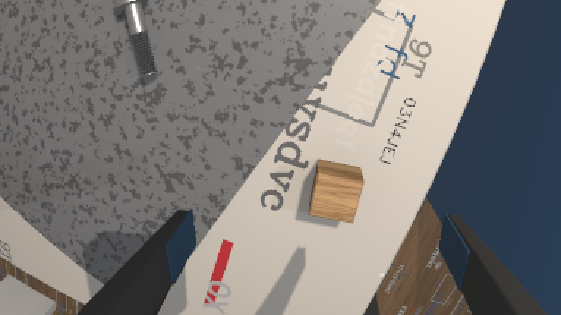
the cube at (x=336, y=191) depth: 239 mm
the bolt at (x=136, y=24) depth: 231 mm
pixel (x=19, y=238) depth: 321 mm
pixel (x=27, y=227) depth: 315 mm
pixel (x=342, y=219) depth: 244 mm
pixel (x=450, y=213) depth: 857 mm
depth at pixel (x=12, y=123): 282 mm
